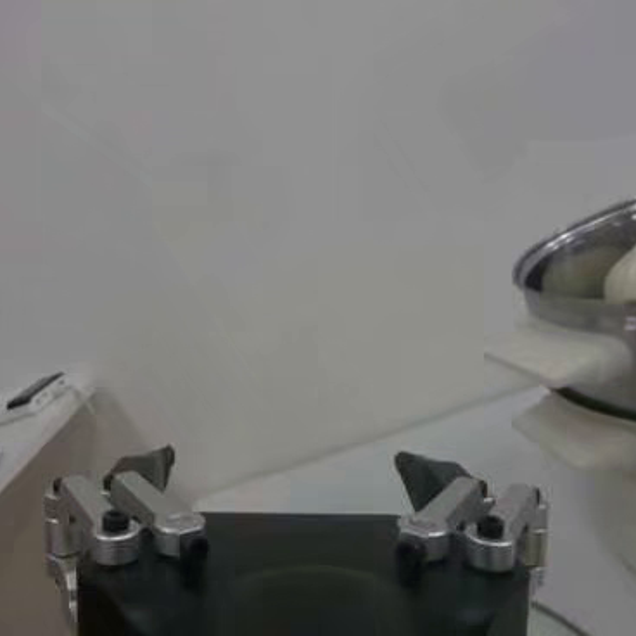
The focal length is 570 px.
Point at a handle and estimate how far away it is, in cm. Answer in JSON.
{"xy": [595, 445], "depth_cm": 34.2}
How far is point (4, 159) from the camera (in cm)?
69.1
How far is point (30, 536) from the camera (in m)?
0.806
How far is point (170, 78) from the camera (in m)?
0.657
